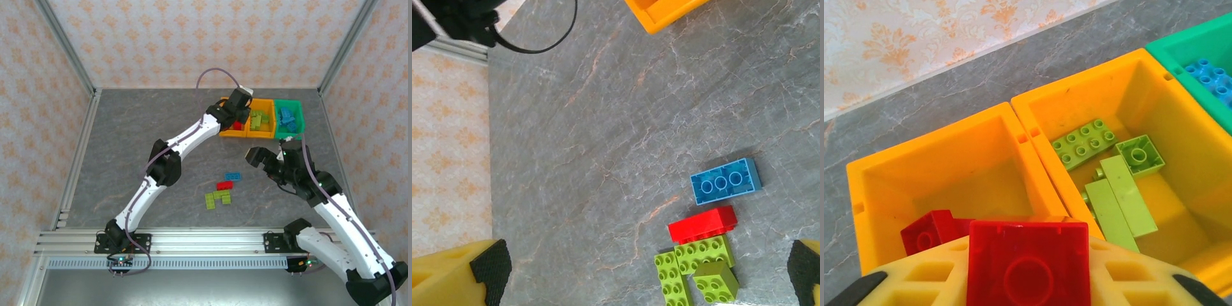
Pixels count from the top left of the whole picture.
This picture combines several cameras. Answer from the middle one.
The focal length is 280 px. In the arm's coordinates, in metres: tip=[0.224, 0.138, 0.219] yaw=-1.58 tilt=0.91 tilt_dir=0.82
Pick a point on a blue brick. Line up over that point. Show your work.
Blue brick: pixel (726, 180)
Spot straight below the gripper: (811, 206)
Gap right in the image ≈ -0.068 m
Gap up in the image ≈ 0.021 m
Image right, in the arm's axes = (cos(yaw), sin(yaw)) = (cos(-1.58), sin(-1.58)) = (-0.009, -1.000)
Image up, in the arm's axes = (-sin(yaw), cos(yaw)) = (1.000, -0.009)
Move = gap right × image right + gap up × image up = -0.068 × (-0.009, -1.000) + 0.021 × (1.000, -0.009) = (0.022, 0.068) m
New position = tip + move = (0.224, 0.138) + (0.022, 0.068) = (0.246, 0.206) m
Distance to move = √(0.022² + 0.068²) = 0.071 m
Already lined up (within 0.02 m)? 0.071 ≥ 0.02, so no
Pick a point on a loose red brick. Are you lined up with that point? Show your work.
Loose red brick: pixel (702, 225)
Spot straight below the gripper: (811, 206)
Gap right in the image ≈ -0.089 m
Gap up in the image ≈ -0.023 m
Image right, in the arm's axes = (cos(yaw), sin(yaw)) = (cos(-1.58), sin(-1.58)) = (-0.009, -1.000)
Image up, in the arm's axes = (-sin(yaw), cos(yaw)) = (1.000, -0.009)
Move = gap right × image right + gap up × image up = -0.089 × (-0.009, -1.000) + (-0.023) × (1.000, -0.009) = (-0.022, 0.089) m
New position = tip + move = (0.224, 0.138) + (-0.022, 0.089) = (0.202, 0.227) m
Distance to move = √((-0.022)² + 0.089²) = 0.092 m
Lined up (within 0.02 m)? 0.092 ≥ 0.02, so no
